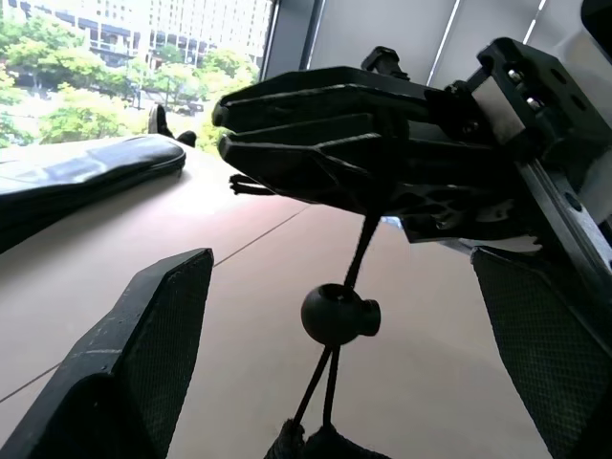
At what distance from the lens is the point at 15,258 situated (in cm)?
32.9

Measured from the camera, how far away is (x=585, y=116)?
0.10 metres

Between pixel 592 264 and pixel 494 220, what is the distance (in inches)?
1.50

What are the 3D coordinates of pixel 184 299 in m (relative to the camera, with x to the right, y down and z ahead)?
(-0.026, 0.015, 0.082)

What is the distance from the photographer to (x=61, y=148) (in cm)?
46.6

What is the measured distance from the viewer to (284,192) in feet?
0.32

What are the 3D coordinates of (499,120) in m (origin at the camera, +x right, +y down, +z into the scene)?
(0.054, -0.031, 0.105)

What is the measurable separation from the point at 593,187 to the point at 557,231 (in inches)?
1.25

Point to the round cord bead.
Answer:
(340,313)

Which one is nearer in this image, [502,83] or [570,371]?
[570,371]

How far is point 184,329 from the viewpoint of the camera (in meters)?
0.08

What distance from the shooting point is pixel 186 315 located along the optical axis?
0.270 feet

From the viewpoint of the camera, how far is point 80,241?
0.38 meters

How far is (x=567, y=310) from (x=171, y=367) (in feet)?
0.24

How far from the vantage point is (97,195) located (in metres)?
0.44

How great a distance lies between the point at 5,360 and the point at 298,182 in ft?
0.85

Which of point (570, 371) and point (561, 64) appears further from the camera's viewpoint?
point (561, 64)

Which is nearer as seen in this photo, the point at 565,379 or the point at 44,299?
the point at 565,379
